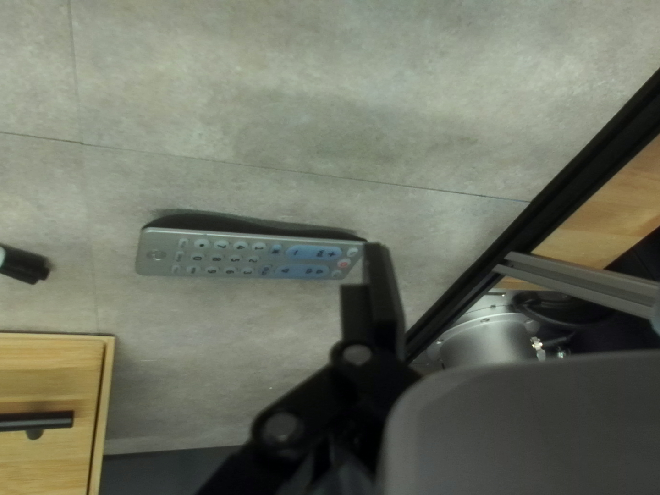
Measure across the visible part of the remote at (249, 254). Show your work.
Physical size ~ 4.0 cm
Edge pixels: (249, 278), (251, 221)
Size in pixels = sqrt((251 - 249)**2 + (278 - 221)**2) = 57 px
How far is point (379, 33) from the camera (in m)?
0.24
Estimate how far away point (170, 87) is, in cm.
24.1
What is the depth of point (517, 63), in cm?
26.2
